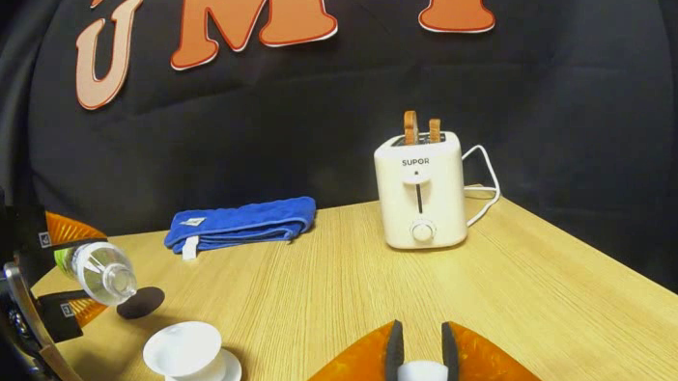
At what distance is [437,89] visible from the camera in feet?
1.97

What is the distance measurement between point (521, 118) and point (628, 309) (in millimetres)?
557

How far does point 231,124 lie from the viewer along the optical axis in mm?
653

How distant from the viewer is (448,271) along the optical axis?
37.1 centimetres

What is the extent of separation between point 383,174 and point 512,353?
0.32 meters

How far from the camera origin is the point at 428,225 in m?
0.42

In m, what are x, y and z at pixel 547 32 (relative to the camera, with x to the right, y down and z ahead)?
(0.447, -0.425, 0.503)

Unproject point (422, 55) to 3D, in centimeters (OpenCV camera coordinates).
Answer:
(15.9, -32.1, 57.2)

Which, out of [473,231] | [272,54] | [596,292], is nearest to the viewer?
[596,292]

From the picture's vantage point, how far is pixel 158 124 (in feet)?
2.11

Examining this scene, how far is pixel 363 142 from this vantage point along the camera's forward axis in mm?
665

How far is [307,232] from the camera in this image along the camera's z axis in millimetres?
627

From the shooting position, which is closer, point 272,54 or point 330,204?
point 272,54

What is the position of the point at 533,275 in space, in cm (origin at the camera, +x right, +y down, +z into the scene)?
(22.7, 11.9, 30.4)

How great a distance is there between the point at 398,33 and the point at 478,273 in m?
0.53

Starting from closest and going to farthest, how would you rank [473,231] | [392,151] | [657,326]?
1. [657,326]
2. [392,151]
3. [473,231]

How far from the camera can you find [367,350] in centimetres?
10.9

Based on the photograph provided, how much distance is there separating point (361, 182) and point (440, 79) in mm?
316

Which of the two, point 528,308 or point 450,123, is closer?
point 528,308

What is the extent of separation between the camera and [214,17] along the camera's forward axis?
54.4 centimetres

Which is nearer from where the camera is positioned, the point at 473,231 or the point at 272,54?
the point at 473,231

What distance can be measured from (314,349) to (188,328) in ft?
0.41

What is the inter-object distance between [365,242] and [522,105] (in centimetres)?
49.6
